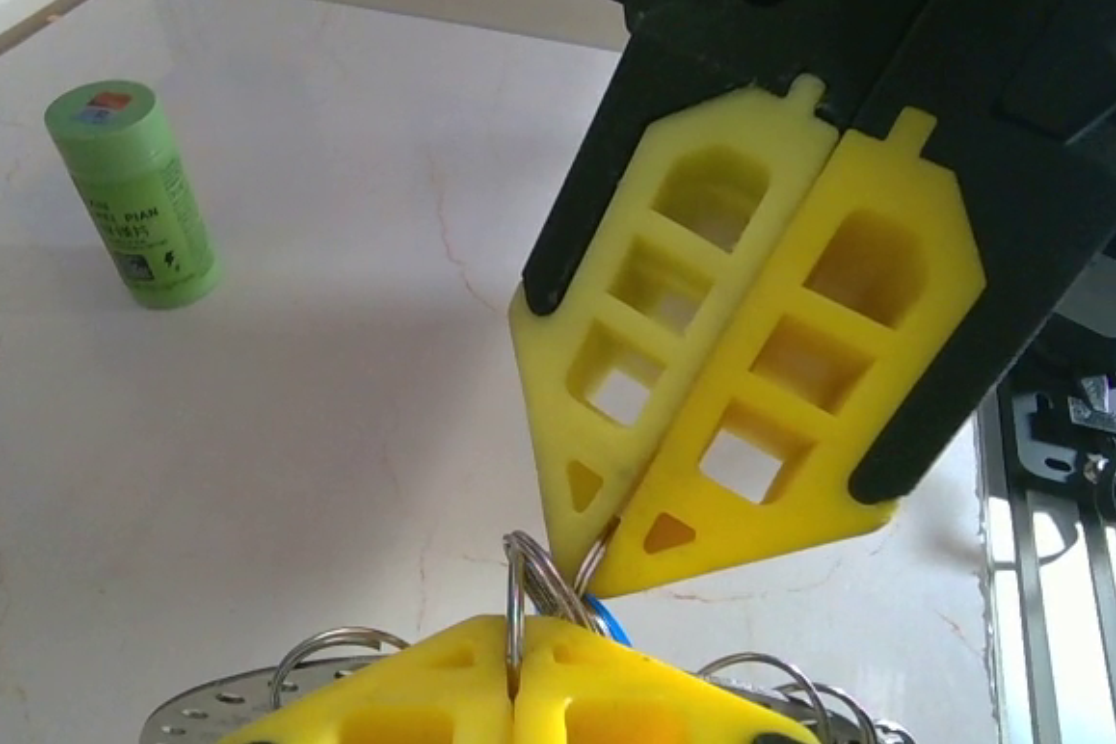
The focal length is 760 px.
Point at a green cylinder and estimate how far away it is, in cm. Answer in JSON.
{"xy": [110, 132], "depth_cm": 33.2}
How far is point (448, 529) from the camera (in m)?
0.33
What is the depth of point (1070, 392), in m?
0.37
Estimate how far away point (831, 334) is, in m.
0.08
